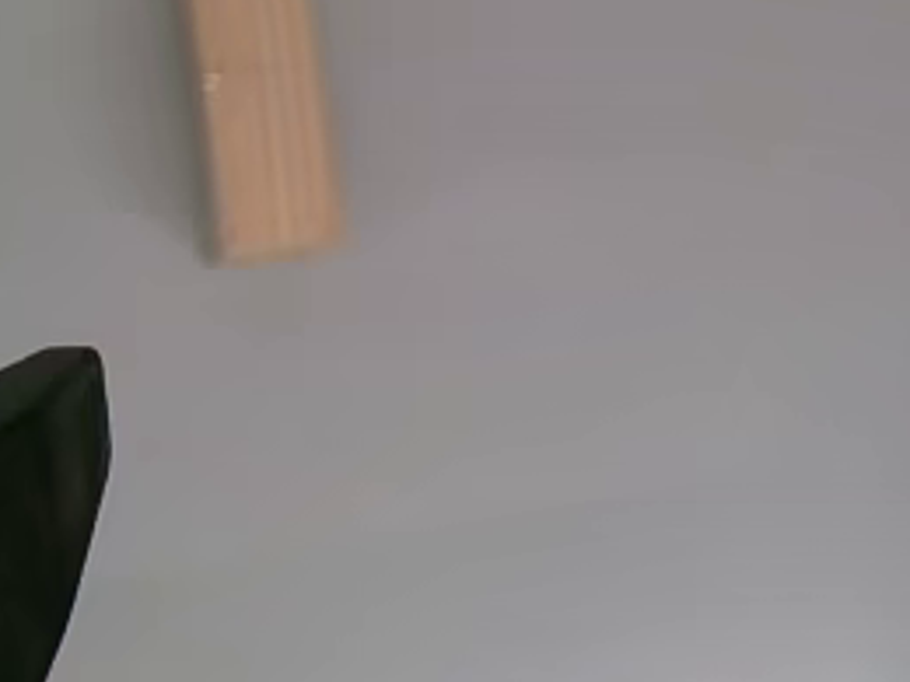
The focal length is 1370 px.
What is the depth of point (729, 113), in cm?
52.9
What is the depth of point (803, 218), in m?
0.532
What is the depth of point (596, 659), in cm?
48.8
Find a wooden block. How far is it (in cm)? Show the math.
Position in the image: (274, 190)
Edge pixels: (197, 65), (315, 50)
Span in the image = √((315 − 197)² + (65 − 50)²) = 119 px
Physical span ≈ 3.6 cm
Depth = focal length × physical span / span in the image = 1370 × 3.6 / 119 = 41.4 cm
